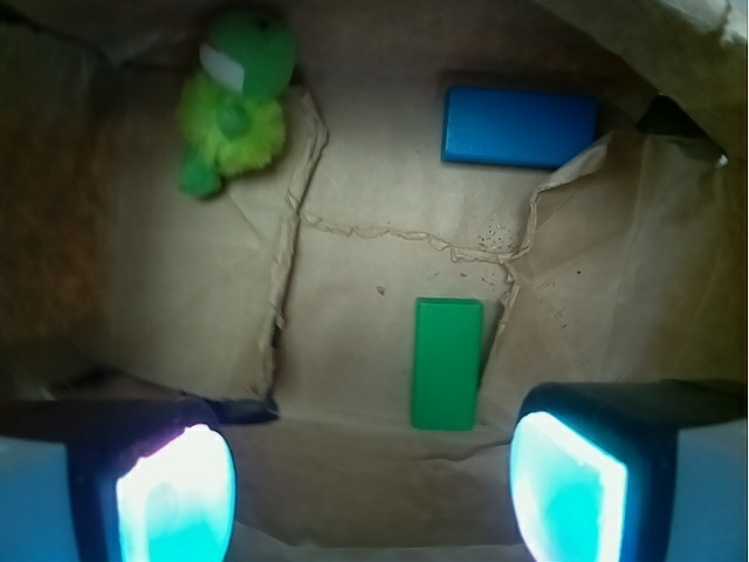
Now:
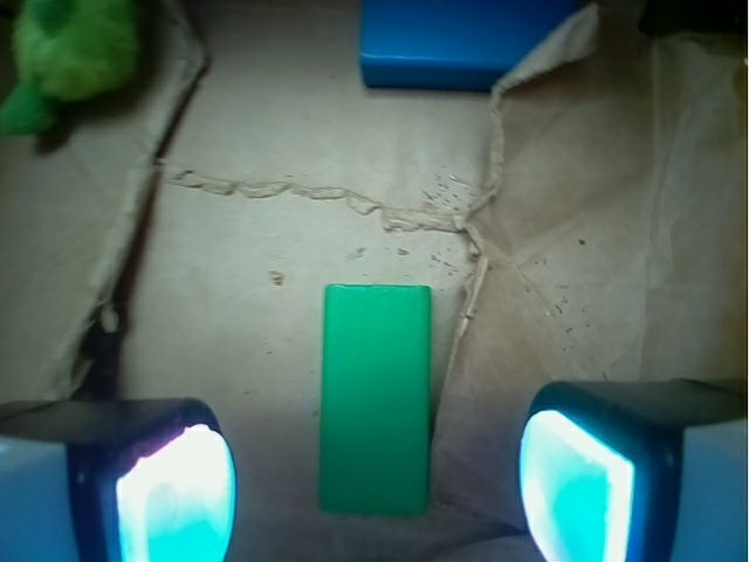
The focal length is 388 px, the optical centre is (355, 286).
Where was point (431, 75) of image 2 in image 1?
[489, 160]
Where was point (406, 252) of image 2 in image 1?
[465, 275]
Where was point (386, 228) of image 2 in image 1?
[453, 260]
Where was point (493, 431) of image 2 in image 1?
[512, 385]
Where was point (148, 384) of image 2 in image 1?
[299, 356]
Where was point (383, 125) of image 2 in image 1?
[453, 190]
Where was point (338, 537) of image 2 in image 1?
[419, 442]
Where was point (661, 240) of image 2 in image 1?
[630, 274]
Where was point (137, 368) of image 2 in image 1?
[293, 346]
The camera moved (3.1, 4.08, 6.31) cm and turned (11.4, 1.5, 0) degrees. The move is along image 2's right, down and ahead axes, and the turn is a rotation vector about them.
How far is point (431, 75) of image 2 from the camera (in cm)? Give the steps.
Same point in image 1: (489, 160)
Lens distortion: small
With the camera's turn undone = (489, 160) rotated by (-11.4, -1.5, 0) degrees = (472, 242)
Shift in y = 242 − 75 = 167 px
Pixels from centre = 242 − 286 = -44 px
Depth = (focal length × move down − pixels from centre × move ahead) ÷ shift = (388 × 4.08 − (-44) × 6.31) ÷ 167 = (1583.04 − (-277.64)) ÷ 167 = 1860.68 ÷ 167 = 11.1 cm
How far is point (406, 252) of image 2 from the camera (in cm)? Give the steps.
Same point in image 1: (465, 275)
Lens distortion: small
With the camera's turn undone = (465, 275) rotated by (-11.4, -1.5, 0) degrees = (456, 353)
Shift in y = 353 − 252 = 101 px
Pixels from centre = 353 − 286 = 67 px
Depth = (focal length × move down − pixels from centre × move ahead) ÷ shift = (388 × 4.08 − 67 × 6.31) ÷ 101 = (1583.04 − 422.77) ÷ 101 = 1160.27 ÷ 101 = 11.5 cm
